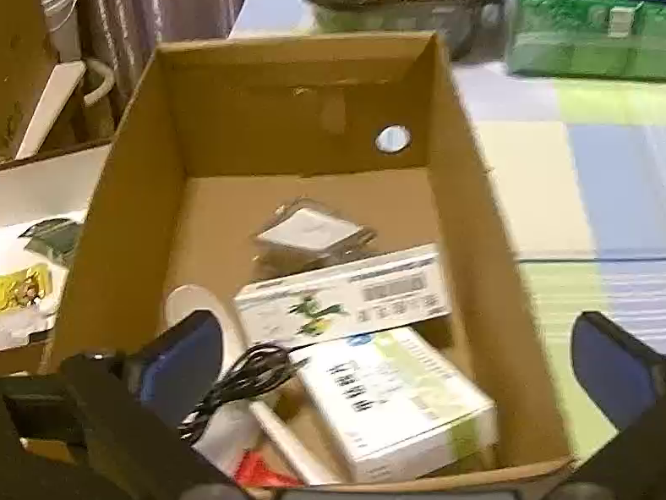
1. Is the long white box located at (345, 293) over 70 mm across?
No
2. Which way, left or right, should the long white box located at (345, 293) be dragged across the image to reach the open cardboard box located at (480, 171)?
Right
3. The small packet is where the open cardboard box located at (480, 171) has to end up. Which way does it move, left or right?
Left
4. Assuming the long white box located at (345, 293) stays put, should the open cardboard box located at (480, 171) be carried down or up in the picture to reach it?
Down
